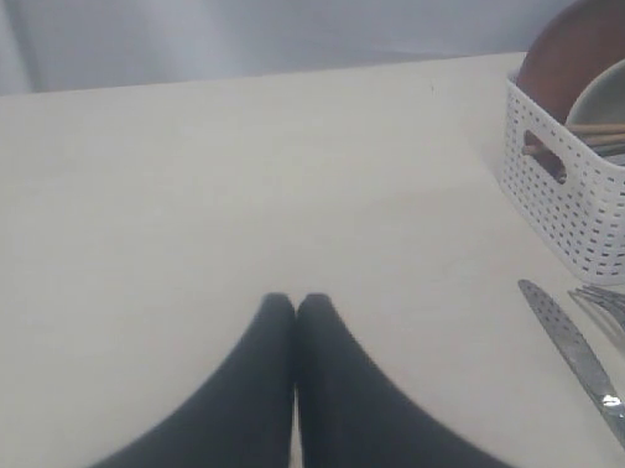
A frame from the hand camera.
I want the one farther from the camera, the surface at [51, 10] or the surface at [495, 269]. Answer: surface at [51, 10]
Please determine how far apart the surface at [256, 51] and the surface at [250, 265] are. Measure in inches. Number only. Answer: 14
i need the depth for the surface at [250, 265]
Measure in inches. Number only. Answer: 16
